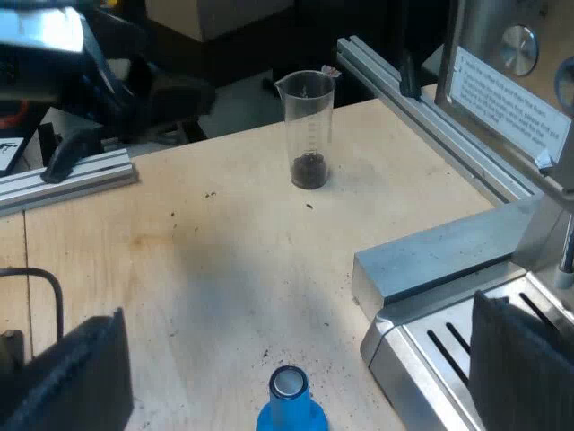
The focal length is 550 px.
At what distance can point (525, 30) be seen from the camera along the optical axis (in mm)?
207

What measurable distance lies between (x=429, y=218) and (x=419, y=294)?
151 millimetres

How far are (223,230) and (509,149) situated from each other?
34.8 centimetres

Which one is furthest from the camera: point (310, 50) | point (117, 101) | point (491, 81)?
point (310, 50)

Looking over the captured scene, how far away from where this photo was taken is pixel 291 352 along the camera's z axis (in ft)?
1.43

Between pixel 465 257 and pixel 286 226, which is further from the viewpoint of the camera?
pixel 286 226

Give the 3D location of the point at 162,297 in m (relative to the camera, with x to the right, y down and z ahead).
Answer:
(-0.115, 0.063, 0.480)

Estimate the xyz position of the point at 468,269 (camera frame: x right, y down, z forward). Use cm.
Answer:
(13.5, 3.5, 42.8)

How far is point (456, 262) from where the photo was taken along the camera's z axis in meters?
0.43

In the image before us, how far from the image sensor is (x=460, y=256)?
0.44 meters

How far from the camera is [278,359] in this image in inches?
16.95

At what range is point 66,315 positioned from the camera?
469 millimetres

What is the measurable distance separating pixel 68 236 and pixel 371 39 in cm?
77.1

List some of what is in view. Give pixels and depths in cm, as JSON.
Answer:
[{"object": "shiny metal machine", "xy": [448, 260], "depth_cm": 43.3}, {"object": "blue tamper", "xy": [289, 406], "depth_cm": 33.6}]

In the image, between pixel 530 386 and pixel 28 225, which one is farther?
pixel 28 225

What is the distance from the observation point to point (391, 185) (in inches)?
22.95

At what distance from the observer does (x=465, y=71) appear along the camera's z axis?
0.24 meters

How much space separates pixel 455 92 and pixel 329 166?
354 millimetres
